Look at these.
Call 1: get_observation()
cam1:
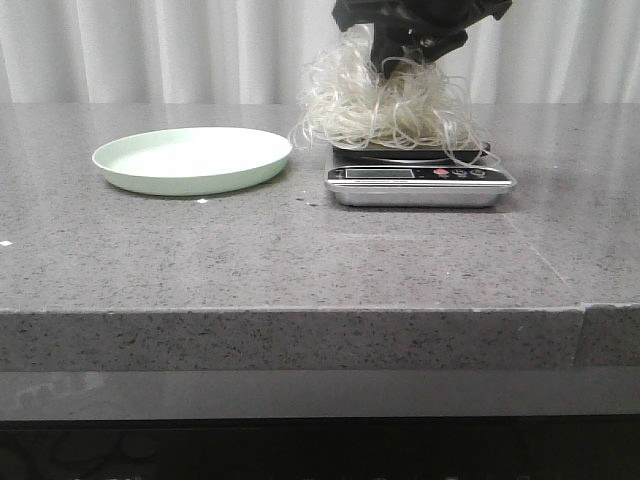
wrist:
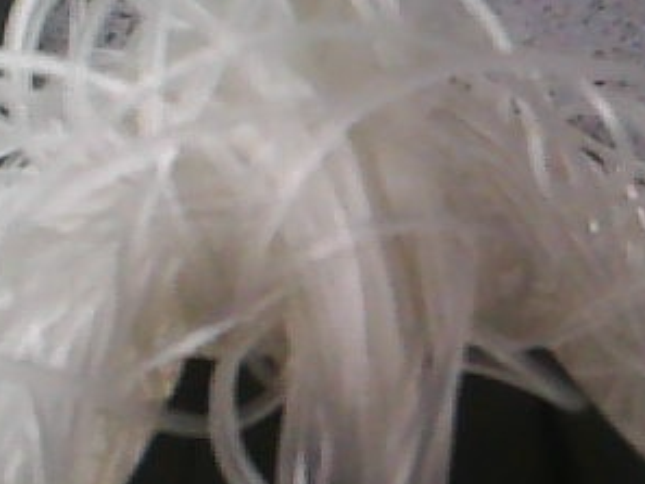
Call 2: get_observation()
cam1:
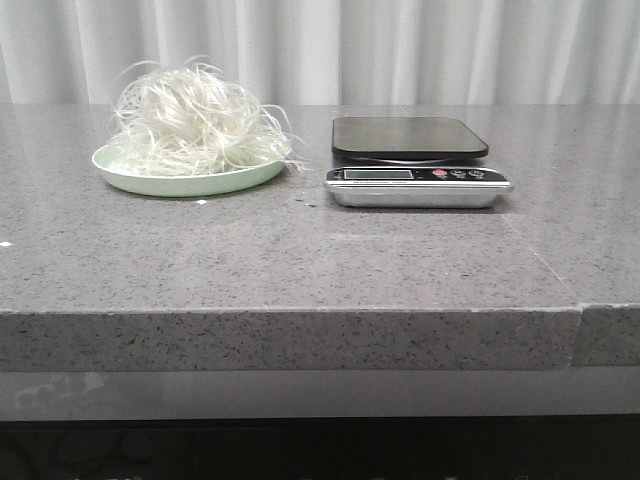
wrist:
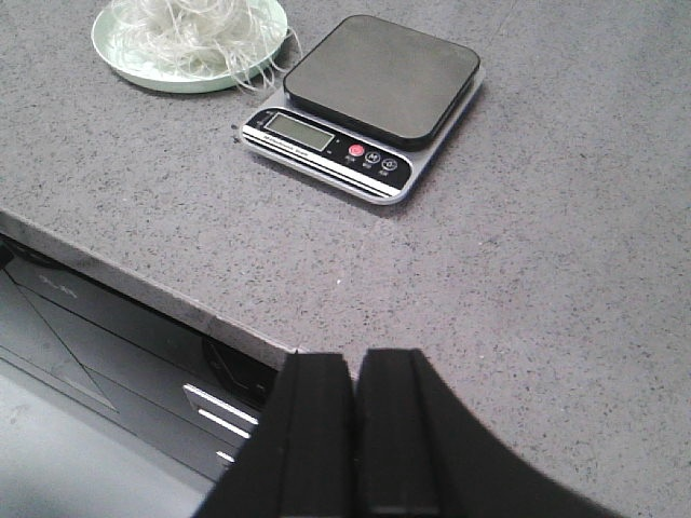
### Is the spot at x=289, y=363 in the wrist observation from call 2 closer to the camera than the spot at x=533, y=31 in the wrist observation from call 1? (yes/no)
yes

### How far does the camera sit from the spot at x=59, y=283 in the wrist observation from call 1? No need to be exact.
12 cm

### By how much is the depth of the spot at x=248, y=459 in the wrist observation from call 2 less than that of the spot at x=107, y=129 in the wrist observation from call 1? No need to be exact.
4 cm

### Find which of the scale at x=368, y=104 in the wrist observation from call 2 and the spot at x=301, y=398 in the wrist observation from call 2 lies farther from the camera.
the scale at x=368, y=104 in the wrist observation from call 2

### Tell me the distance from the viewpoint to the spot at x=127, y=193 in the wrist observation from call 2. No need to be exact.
41 cm

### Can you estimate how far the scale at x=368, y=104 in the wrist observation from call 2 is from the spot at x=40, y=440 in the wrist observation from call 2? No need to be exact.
106 cm

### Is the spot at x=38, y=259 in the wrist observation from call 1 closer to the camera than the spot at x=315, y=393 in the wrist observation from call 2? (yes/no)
no

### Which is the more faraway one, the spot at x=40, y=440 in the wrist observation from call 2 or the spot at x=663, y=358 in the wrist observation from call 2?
the spot at x=40, y=440 in the wrist observation from call 2

